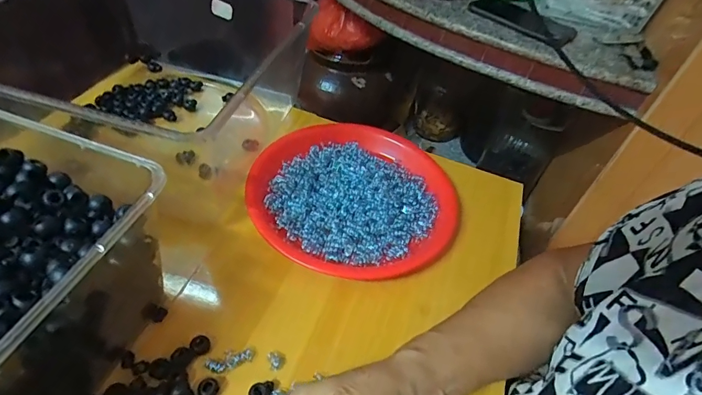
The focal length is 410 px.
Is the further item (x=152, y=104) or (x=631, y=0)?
(x=631, y=0)

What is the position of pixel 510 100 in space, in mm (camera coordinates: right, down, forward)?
(446, -270, 1140)

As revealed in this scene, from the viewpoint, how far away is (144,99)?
1.783 ft

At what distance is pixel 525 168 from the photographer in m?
1.132

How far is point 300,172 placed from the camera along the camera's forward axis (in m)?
0.470

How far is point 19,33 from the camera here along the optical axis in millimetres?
671

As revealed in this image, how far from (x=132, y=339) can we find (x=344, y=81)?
33.16 inches

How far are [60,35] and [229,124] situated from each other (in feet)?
1.333

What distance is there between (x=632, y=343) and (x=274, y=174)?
36.4 centimetres

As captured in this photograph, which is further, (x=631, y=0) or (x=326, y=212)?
(x=631, y=0)

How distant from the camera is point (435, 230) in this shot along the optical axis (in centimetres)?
44.0

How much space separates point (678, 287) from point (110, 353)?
388mm

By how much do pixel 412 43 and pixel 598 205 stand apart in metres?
0.433

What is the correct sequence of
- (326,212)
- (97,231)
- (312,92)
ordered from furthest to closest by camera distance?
1. (312,92)
2. (326,212)
3. (97,231)

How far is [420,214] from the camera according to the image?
45.4cm

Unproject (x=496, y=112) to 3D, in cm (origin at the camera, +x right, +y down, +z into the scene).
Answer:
(44.5, -26.0, 124.3)

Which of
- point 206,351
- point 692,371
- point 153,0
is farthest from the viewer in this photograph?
point 153,0

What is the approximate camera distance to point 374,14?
2.427 ft

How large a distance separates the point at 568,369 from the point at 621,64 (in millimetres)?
572

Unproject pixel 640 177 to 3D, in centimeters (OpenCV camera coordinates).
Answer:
(46.1, -3.1, 64.8)

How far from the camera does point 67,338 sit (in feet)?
1.047

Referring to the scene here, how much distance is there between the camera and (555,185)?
91.1cm
